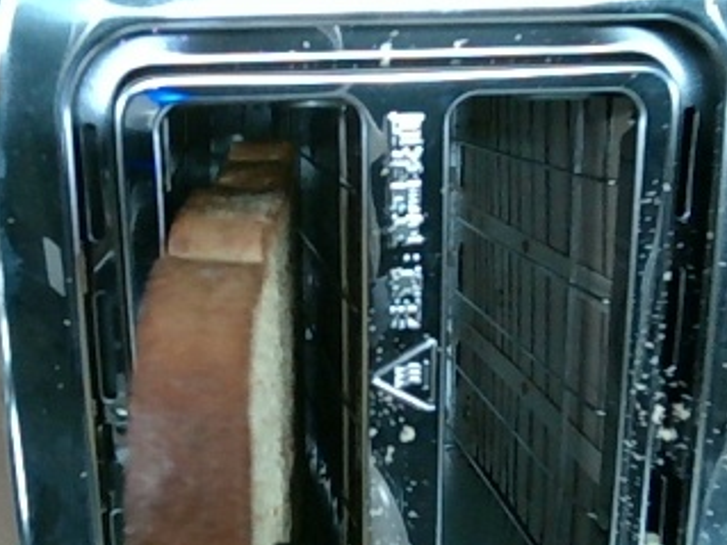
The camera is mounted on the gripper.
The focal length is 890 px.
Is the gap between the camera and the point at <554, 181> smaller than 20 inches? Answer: Yes
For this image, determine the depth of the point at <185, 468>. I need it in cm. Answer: About 12.1 centimeters
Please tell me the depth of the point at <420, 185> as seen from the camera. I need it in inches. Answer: About 6.3 inches
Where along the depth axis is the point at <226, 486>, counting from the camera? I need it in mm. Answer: About 121 millimeters
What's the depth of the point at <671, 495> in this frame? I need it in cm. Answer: About 18.5 centimeters
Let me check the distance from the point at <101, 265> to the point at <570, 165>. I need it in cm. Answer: About 10.1 centimeters
